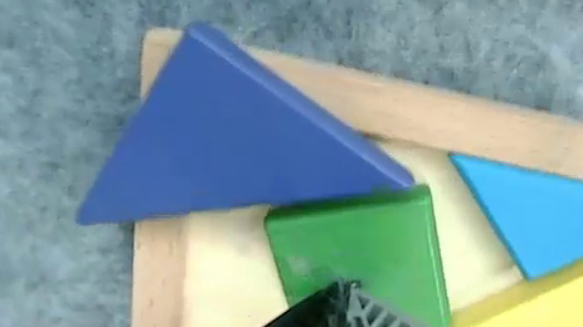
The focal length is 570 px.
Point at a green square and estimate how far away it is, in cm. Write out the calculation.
Position in the image: (373, 240)
Opposite edges: (283, 283), (439, 258)
Size in pixels = √((439 - 283)² + (283 - 258)²) = 158 px
Real size ≈ 3.4 cm
Depth = focal length × real size / size in pixels = 570 × 3.4 / 158 = 12.3 cm
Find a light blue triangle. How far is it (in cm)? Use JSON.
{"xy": [552, 219], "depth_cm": 11.5}
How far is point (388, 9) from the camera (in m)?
0.106
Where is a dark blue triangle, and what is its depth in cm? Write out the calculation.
Position in the image: (222, 135)
Opposite edges: (227, 37), (245, 205)
Size in pixels = √((245 - 227)² + (205 - 37)²) = 169 px
Real size ≈ 3.1 cm
Depth = focal length × real size / size in pixels = 570 × 3.1 / 169 = 10.5 cm
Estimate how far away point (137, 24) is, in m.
0.109
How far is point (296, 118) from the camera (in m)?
0.102
